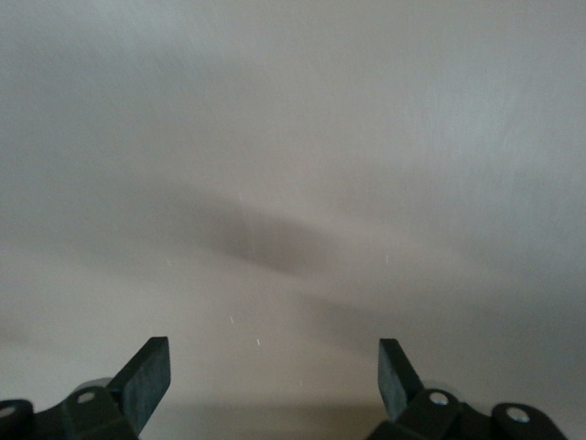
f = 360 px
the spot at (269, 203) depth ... 22.4 cm
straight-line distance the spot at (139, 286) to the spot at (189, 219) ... 6.5 cm
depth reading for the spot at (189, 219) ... 23.1 cm
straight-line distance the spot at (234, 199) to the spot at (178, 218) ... 4.1 cm
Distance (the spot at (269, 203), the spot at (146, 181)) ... 8.0 cm
